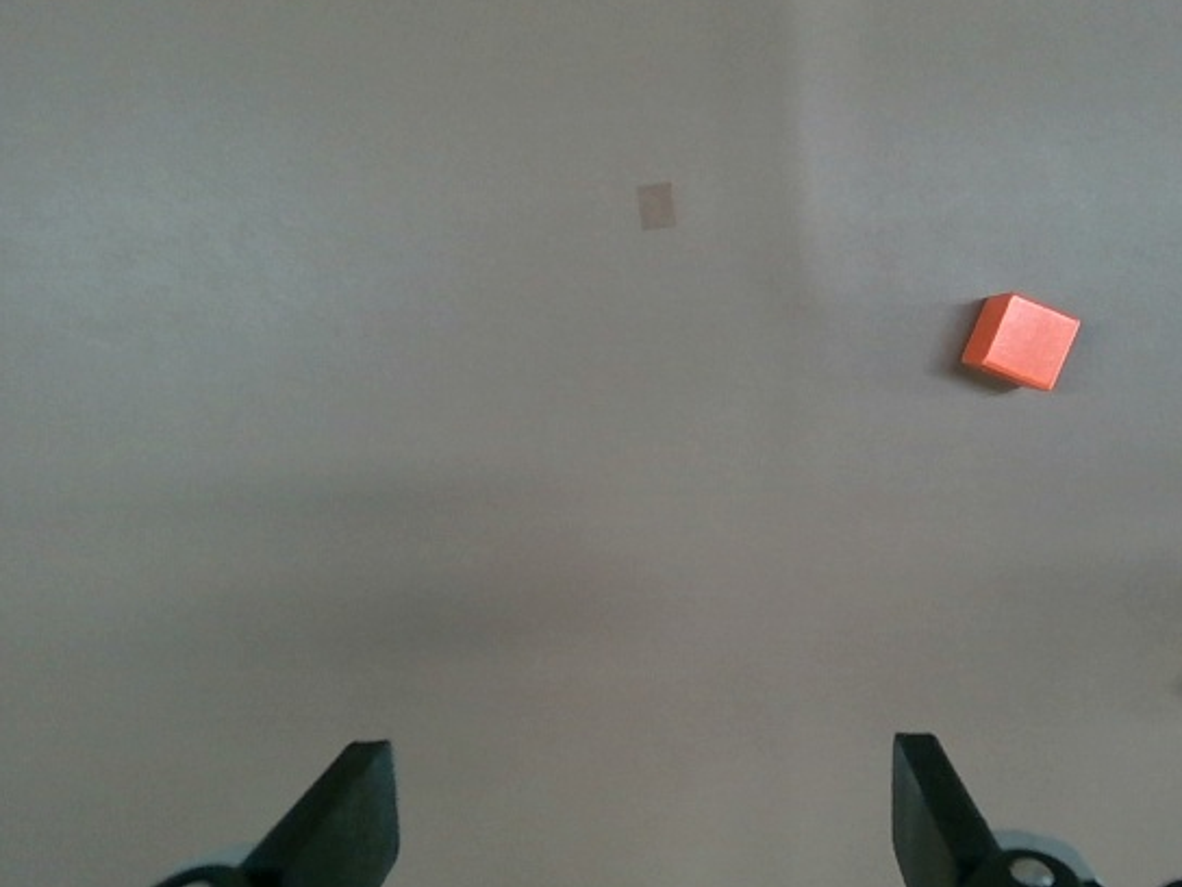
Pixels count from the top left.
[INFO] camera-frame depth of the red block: 54.2 cm
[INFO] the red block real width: 6.0 cm
